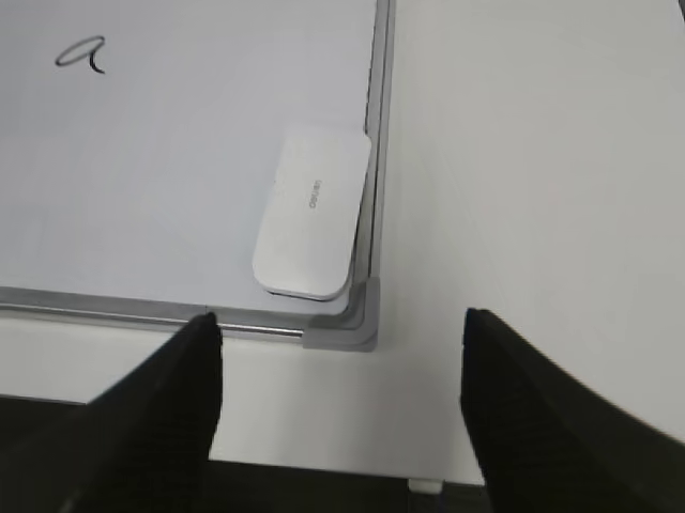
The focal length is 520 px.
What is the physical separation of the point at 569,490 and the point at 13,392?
0.344 metres

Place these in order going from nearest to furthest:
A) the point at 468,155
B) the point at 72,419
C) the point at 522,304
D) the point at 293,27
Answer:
the point at 72,419 < the point at 522,304 < the point at 468,155 < the point at 293,27

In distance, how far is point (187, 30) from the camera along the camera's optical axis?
453 millimetres

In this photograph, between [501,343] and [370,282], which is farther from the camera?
[370,282]

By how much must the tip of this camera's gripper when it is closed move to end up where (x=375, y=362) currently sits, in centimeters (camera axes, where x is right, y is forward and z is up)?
(2.0, 20.9, -5.4)

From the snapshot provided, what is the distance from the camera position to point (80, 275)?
34.7 cm

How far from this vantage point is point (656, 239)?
37.4 centimetres

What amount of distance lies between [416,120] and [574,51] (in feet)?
0.523

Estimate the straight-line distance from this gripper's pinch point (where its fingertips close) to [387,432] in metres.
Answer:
0.214

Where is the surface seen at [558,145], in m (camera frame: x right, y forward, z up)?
(0.165, 0.409, 0.071)

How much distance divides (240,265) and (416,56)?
0.239 meters

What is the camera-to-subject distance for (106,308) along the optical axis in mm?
332

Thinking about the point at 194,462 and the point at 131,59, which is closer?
the point at 194,462

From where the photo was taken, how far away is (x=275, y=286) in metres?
0.319

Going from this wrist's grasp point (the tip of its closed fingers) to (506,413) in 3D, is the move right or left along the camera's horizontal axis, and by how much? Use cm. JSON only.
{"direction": "right", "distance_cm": 3.0}

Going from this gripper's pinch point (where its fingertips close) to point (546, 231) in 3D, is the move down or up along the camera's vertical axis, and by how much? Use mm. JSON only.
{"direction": "up", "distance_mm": 29}

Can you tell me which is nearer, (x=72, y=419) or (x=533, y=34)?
(x=72, y=419)

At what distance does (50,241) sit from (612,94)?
44.2cm

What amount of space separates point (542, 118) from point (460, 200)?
0.348 ft

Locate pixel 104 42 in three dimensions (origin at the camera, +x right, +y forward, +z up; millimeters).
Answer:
(-202, 445, 164)

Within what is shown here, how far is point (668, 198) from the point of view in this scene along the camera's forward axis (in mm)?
389

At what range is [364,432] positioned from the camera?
313 mm

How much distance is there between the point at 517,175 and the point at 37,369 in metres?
0.350

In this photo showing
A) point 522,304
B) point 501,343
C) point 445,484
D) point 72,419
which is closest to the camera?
point 72,419

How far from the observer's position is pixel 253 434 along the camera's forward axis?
31.1 cm

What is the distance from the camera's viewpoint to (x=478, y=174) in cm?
39.6

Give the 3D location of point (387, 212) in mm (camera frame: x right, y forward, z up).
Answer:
(31, 379, 18)
